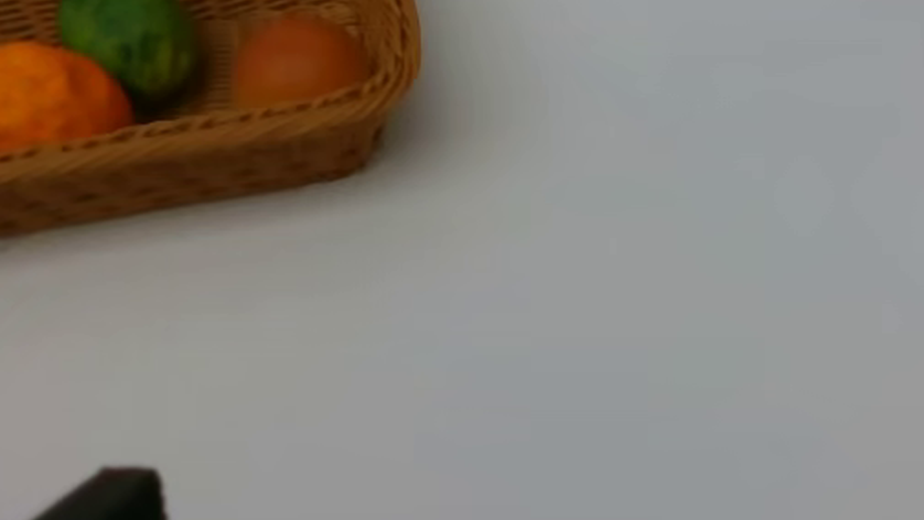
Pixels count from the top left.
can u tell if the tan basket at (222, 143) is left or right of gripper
Left
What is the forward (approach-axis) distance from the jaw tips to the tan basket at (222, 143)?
36.0 centimeters
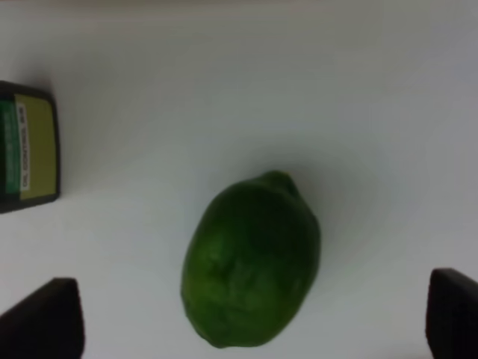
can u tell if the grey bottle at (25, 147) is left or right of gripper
Left
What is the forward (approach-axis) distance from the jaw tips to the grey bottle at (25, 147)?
12.2 centimeters
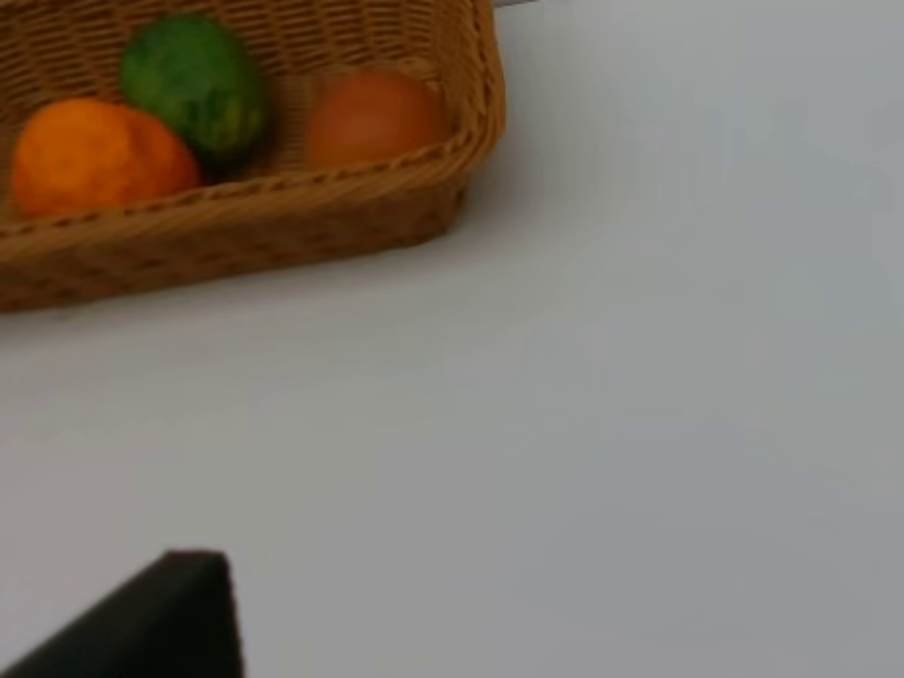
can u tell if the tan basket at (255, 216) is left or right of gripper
Left
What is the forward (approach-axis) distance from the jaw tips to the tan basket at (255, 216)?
35.9 centimeters
